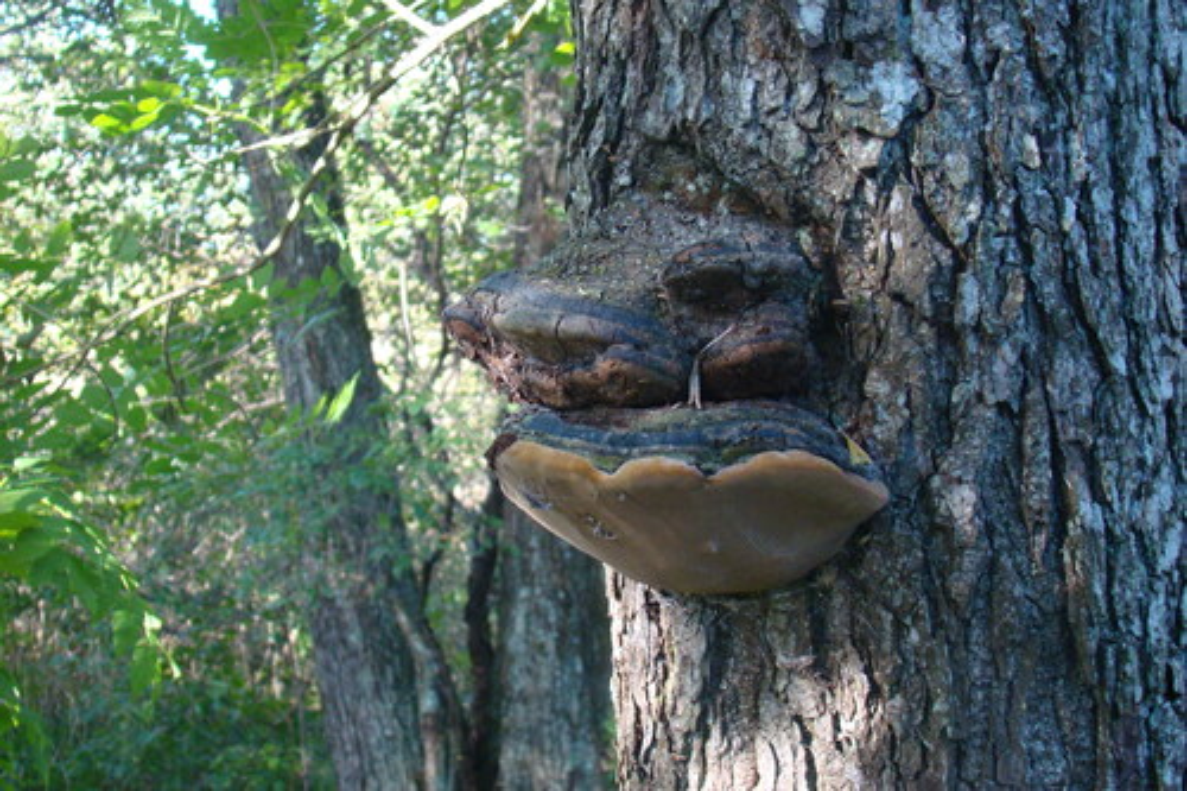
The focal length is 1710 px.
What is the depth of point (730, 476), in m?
1.657
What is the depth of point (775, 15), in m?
1.773
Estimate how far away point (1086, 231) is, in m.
1.724
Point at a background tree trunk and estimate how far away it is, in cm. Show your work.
Location: (354, 535)
Edges: (259, 150), (407, 787)
Size in pixels = sqrt((407 - 259)**2 + (787 - 150)**2) = 654 px
True size ~ 160.0 cm
Distance = focal length * true size / size in pixels = 1710 * 160.0 / 654 = 418.3 cm
